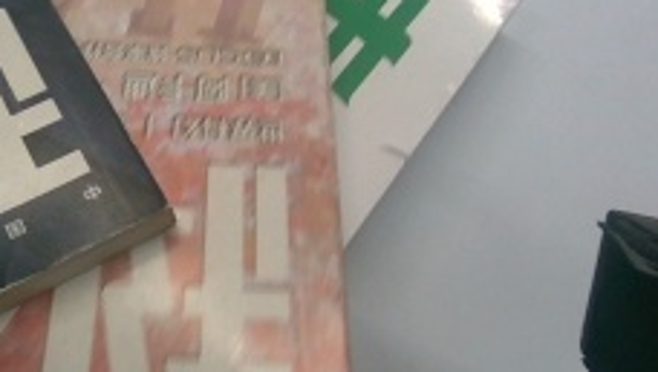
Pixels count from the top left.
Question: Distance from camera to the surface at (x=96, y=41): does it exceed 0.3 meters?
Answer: no

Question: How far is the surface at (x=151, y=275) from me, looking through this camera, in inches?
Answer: 4.0 inches

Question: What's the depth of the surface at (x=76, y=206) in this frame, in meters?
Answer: 0.099 meters

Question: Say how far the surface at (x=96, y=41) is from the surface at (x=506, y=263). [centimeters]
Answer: 9.9 centimeters

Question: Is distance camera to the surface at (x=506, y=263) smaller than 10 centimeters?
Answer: no

